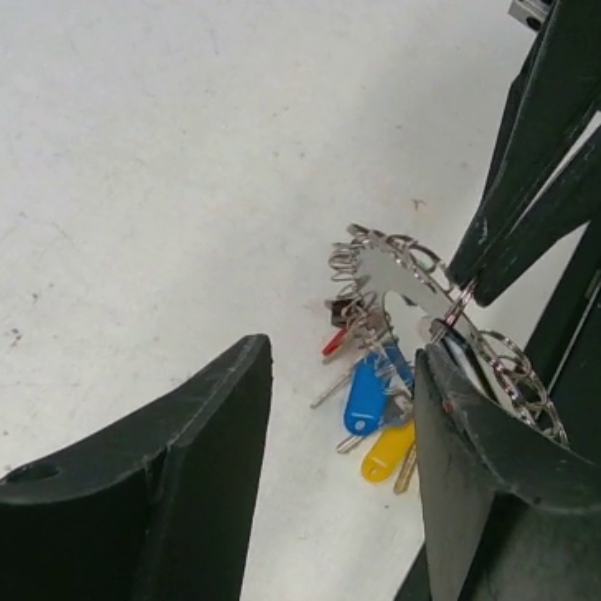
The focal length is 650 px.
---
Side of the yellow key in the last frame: right.
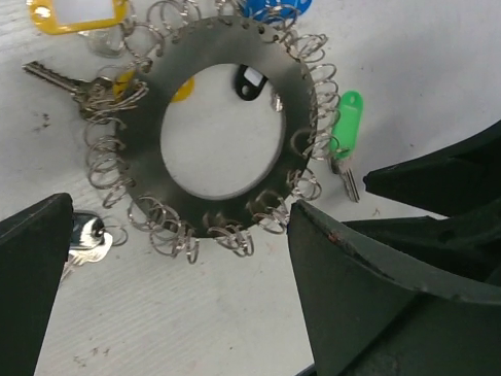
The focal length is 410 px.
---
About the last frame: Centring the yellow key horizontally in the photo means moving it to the right.
